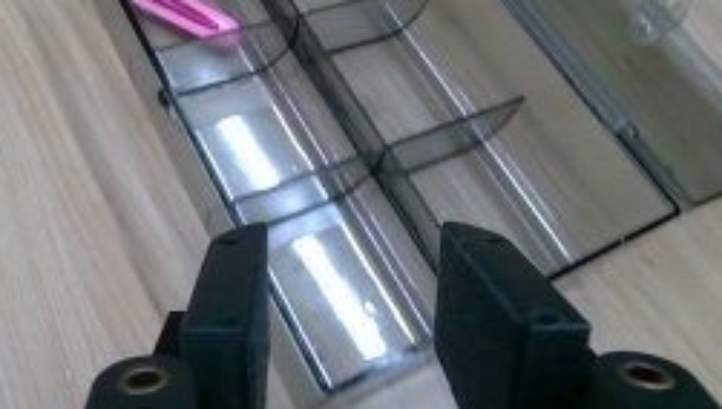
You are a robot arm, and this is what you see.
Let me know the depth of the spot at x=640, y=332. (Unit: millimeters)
226
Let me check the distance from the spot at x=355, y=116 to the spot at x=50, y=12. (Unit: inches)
4.7
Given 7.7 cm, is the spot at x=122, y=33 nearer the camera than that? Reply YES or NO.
NO
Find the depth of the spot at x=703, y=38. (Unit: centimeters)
32.2
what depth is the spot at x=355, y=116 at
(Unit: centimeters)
23.1
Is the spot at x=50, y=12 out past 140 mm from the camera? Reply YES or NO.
YES
